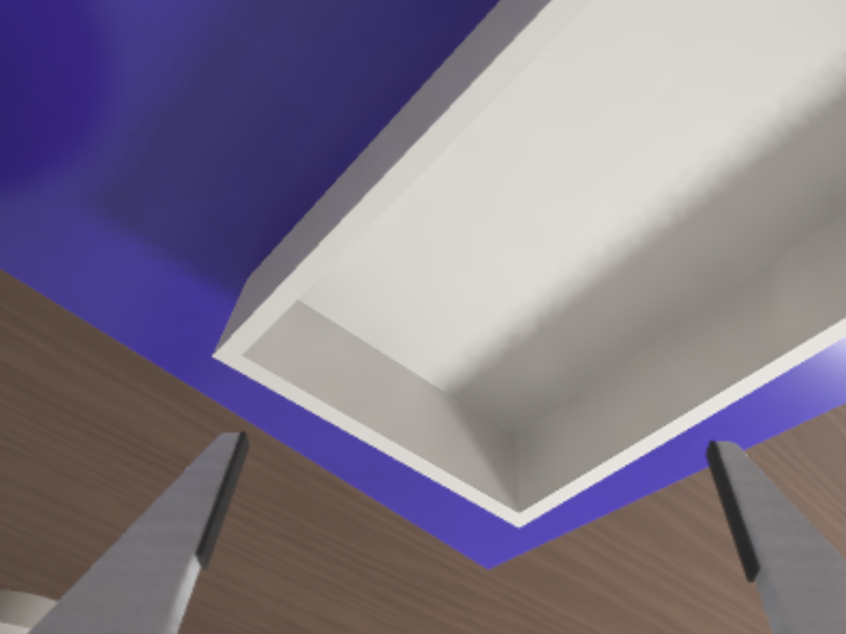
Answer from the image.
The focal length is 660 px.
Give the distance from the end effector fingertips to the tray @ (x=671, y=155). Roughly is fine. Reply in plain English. approx 129 millimeters
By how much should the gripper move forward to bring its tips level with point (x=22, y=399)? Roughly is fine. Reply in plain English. About 114 millimeters, forward only.
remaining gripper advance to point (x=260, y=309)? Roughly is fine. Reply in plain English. Roughly 72 millimeters ahead of the tips.
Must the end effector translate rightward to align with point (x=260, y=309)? No.
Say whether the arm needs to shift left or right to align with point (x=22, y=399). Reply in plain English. Left for point (x=22, y=399).
